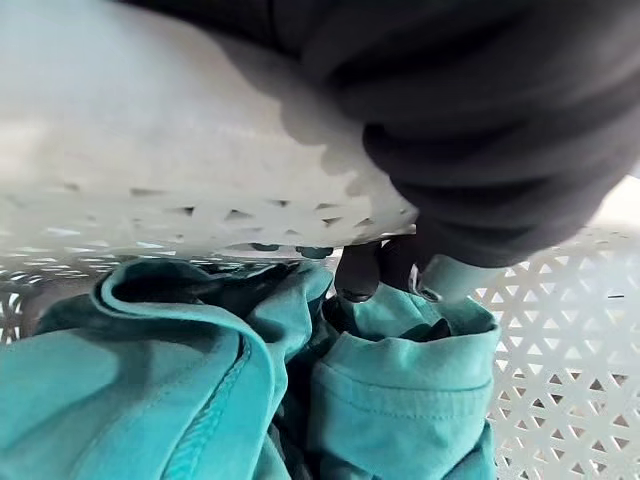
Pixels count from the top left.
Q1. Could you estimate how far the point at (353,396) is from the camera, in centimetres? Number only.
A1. 12.4

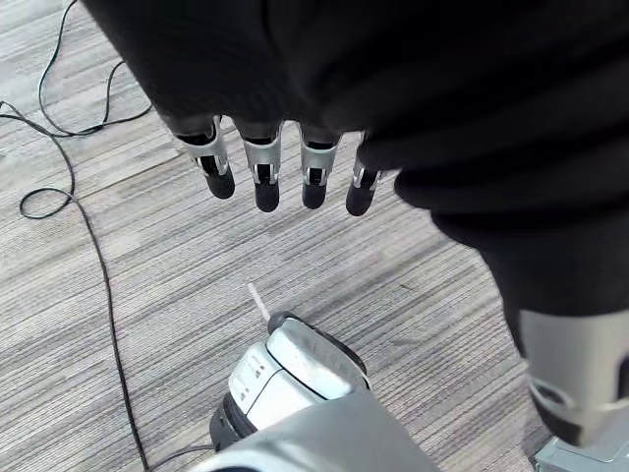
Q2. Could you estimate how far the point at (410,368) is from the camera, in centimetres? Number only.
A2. 50.8

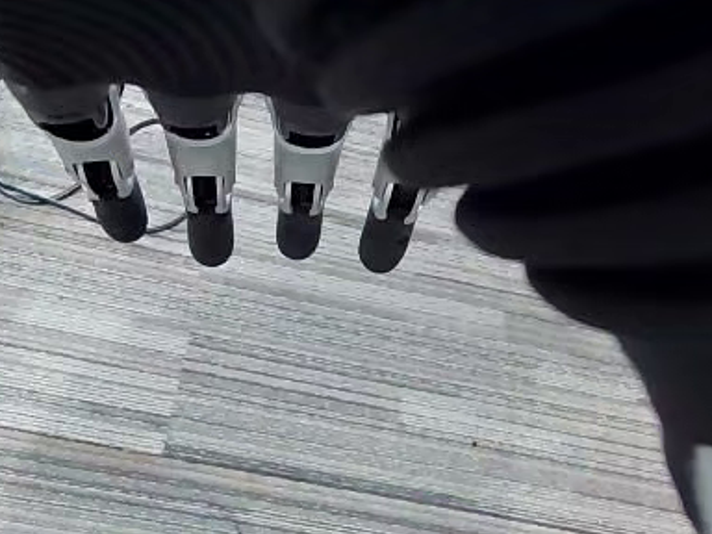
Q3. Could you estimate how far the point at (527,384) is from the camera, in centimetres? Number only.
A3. 58.7

